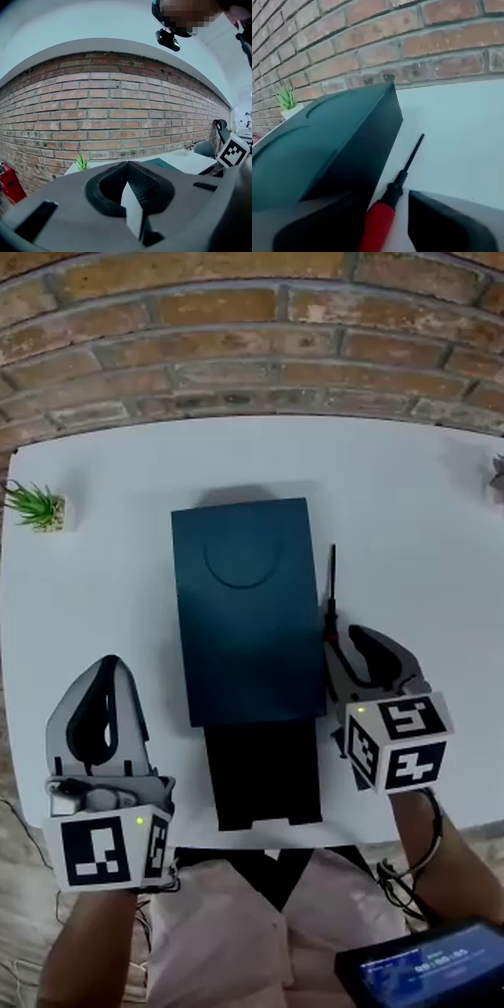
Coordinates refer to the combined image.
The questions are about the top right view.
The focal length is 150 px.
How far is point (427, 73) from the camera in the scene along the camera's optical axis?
0.32 m

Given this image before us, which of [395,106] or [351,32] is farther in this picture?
[351,32]

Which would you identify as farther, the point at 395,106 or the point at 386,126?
the point at 395,106

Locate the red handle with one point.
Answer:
[371,238]

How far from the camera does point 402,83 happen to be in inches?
14.26

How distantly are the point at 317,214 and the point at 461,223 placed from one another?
0.07 meters

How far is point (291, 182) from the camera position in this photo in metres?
0.09

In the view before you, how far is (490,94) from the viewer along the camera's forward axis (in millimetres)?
224

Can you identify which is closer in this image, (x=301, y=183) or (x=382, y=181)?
(x=301, y=183)

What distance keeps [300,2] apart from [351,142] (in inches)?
18.96

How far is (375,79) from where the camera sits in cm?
38.8

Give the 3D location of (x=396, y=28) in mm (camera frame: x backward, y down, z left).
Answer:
(-291, -214, -39)

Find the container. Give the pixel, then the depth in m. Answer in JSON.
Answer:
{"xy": [307, 154], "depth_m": 0.117}

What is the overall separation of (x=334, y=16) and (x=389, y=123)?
33.7 cm

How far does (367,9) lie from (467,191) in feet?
1.25

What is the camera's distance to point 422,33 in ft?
0.90

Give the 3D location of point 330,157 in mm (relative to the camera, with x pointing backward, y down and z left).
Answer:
(-99, 21, 32)

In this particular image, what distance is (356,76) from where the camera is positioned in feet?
1.34

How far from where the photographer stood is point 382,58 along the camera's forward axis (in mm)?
346
